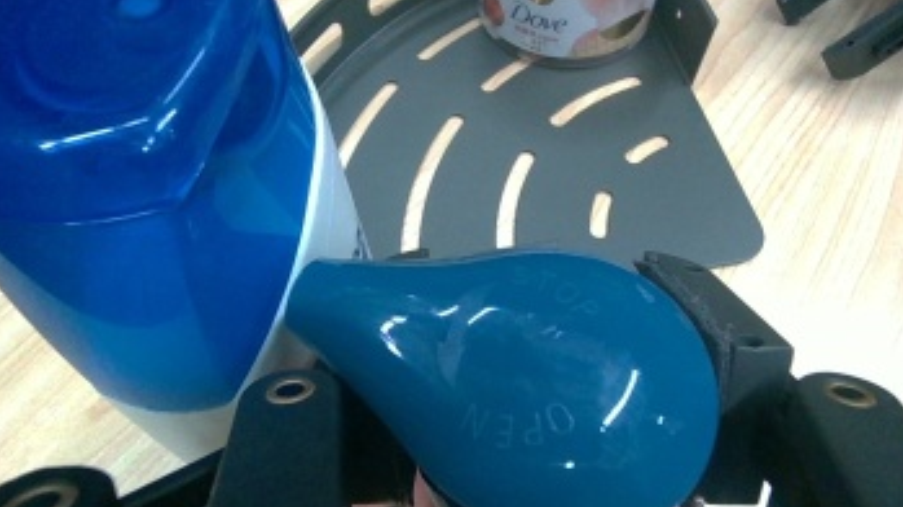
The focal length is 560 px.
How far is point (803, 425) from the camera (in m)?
0.07
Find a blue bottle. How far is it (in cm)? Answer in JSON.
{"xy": [143, 195], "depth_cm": 5.5}
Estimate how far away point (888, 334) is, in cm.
22.1
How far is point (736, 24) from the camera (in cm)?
30.9
